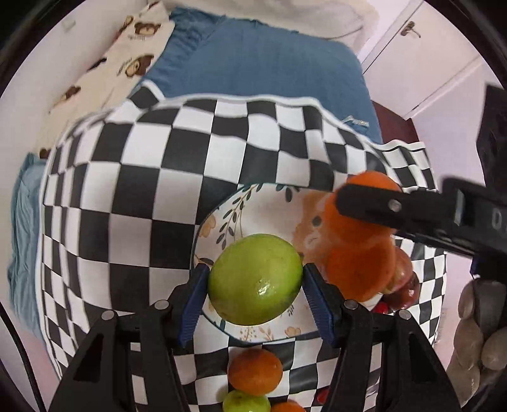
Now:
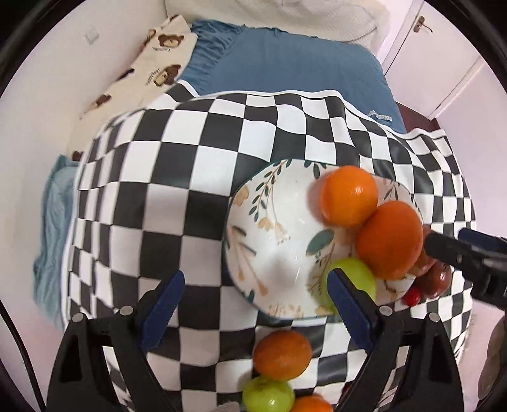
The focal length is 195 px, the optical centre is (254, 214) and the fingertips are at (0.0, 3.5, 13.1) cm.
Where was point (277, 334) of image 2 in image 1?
[250, 353]
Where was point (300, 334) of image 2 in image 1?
[271, 352]
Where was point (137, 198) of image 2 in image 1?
[100, 229]
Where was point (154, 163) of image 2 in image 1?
[114, 189]
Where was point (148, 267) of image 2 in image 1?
[118, 300]
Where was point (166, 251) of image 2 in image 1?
[134, 282]
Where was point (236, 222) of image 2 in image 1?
[203, 254]
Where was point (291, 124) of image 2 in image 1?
[263, 138]
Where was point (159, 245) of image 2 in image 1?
[127, 277]
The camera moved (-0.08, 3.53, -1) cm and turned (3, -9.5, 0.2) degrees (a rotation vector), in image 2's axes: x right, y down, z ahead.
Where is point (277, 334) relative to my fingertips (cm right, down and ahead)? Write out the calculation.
Match in image 1: (250, 353)
Lens distortion: too large to triangulate
Depth ~ 15.5 cm
Right of the camera ~ 2.2 cm
Down from the camera ~ 11.1 cm
From the fingertips = (right, down, depth) - fingertips = (2.2, 11.1, 15.5) - (0.0, 3.5, 13.1) = (2.2, 7.6, 2.4) cm
Between the fingers? no
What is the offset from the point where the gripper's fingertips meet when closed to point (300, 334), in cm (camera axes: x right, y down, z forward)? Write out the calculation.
Match in image 1: (271, 352)
Lens distortion: too large to triangulate
Depth ~ 17.3 cm
Right of the camera ~ 4.9 cm
Down from the camera ~ 12.5 cm
From the fingertips = (right, down, depth) - fingertips = (4.9, 12.5, 17.3) - (0.0, 3.5, 13.1) = (4.9, 9.0, 4.2) cm
Between the fingers? no
